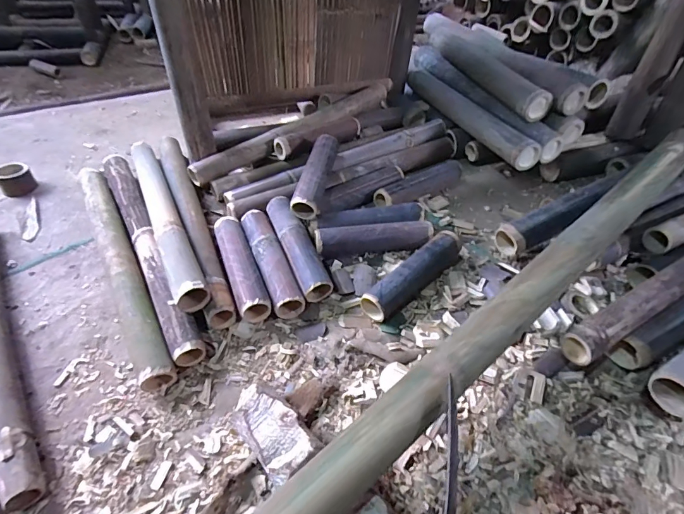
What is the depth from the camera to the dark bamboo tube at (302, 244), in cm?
84.3
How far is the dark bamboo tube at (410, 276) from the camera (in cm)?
81.0
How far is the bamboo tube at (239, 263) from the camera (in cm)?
80.5
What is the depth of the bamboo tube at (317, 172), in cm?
93.2
